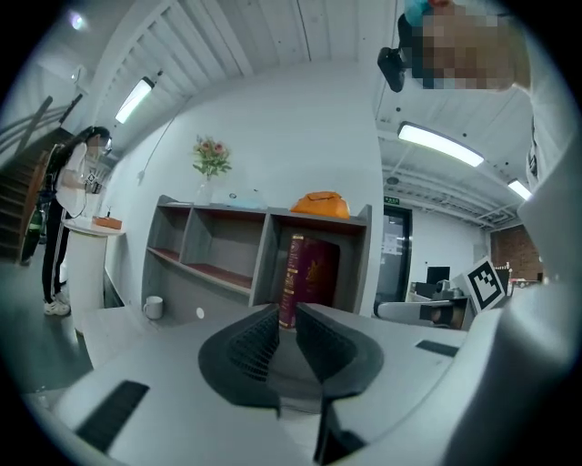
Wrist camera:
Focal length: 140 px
**How far is pixel (405,268) from where the picture was taken?**
approx. 2503 millimetres

**What's the range from the camera to pixel (252,108)?**
approx. 683 millimetres

**How far away from the viewer does pixel (210,310) sit?**
approx. 485 millimetres

**Compute the depth of pixel (277,282) in camera coordinates.**
approx. 452 millimetres

**What's the 3D distance pixel (405,268) to pixel (293,237)?**
approx. 3416 millimetres

**Do you think pixel (293,237) or pixel (370,196) is closer to the camera?**
pixel (293,237)

